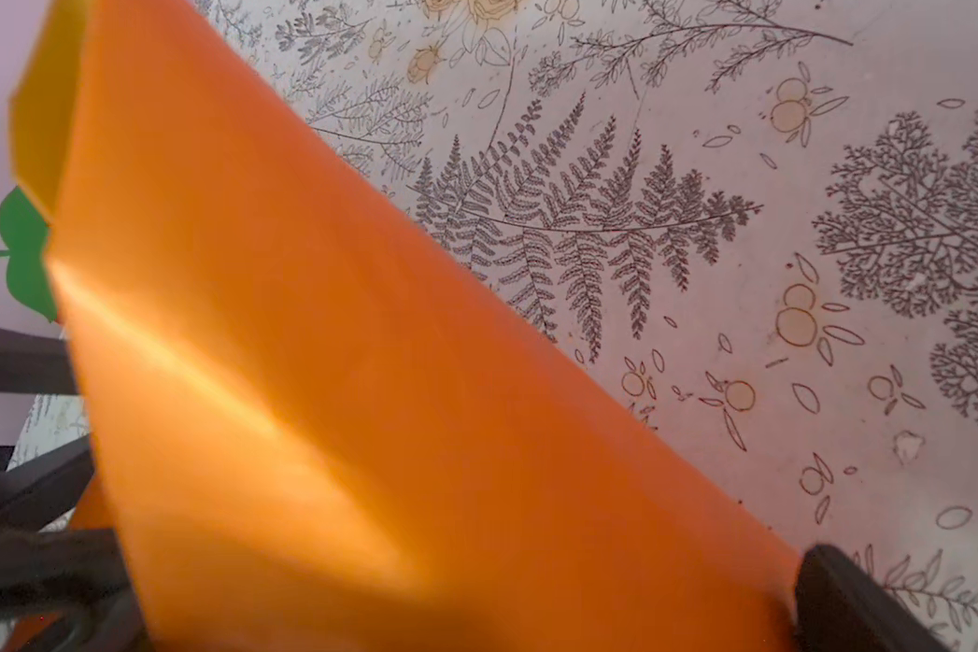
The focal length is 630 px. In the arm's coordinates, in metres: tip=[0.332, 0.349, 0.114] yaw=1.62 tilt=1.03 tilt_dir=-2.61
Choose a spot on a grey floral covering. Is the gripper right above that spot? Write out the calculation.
Grey floral covering: at (868, 31)
Spot straight below the gripper: (745, 559)
Error right in the picture ≈ 0.057 m
Error up in the picture ≈ 0.133 m
Picture right, in the arm's axes = (cos(yaw), sin(yaw)) = (cos(1.62), sin(1.62)) = (-0.049, 0.999)
Picture up, in the arm's axes = (-sin(yaw), cos(yaw)) = (-0.999, -0.049)
Move = error right * picture right + error up * picture up = 0.057 * (-0.049, 0.999) + 0.133 * (-0.999, -0.049) = (-0.136, 0.050) m
Target = tip + move = (0.332, 0.349) + (-0.136, 0.050) = (0.196, 0.399) m
Distance to move = sqrt((-0.136)^2 + 0.050^2) = 0.145 m
Lined up (within 0.02 m)? 0.145 >= 0.02, so no
